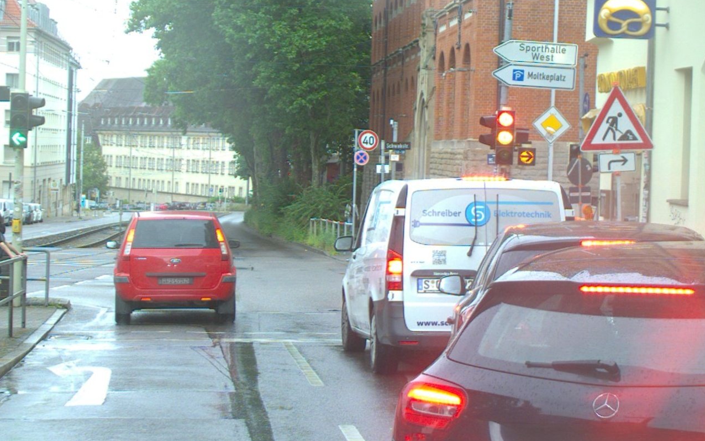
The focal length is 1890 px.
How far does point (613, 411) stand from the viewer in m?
5.63

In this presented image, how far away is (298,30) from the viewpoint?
77078 mm

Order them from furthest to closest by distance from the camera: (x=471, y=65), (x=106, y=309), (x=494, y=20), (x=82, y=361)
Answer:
(x=471, y=65) > (x=494, y=20) > (x=106, y=309) > (x=82, y=361)

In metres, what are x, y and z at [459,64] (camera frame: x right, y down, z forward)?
(3.63, -5.23, 64.46)

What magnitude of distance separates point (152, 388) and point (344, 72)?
64334mm

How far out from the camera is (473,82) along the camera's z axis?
58.9 m

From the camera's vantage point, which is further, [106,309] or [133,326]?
[106,309]

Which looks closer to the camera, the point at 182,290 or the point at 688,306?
the point at 688,306

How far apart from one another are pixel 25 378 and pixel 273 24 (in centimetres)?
6058

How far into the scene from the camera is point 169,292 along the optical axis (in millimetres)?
24947

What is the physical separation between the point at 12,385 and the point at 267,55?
60747mm

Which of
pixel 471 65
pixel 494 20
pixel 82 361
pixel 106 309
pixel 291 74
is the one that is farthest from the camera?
pixel 291 74

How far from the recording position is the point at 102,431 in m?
12.9

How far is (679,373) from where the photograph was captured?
5.64 metres

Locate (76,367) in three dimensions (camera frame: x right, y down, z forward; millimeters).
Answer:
(-2684, 1414, 18304)

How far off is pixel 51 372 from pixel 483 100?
41.2 metres

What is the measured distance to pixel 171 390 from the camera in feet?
53.2

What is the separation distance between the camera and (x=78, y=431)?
13.0 meters

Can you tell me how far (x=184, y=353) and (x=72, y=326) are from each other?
4712 millimetres

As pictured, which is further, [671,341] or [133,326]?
[133,326]

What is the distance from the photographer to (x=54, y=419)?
13.7 meters

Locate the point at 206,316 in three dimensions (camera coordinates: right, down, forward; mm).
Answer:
(-1933, 1266, 25034)

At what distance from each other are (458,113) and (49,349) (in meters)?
44.8
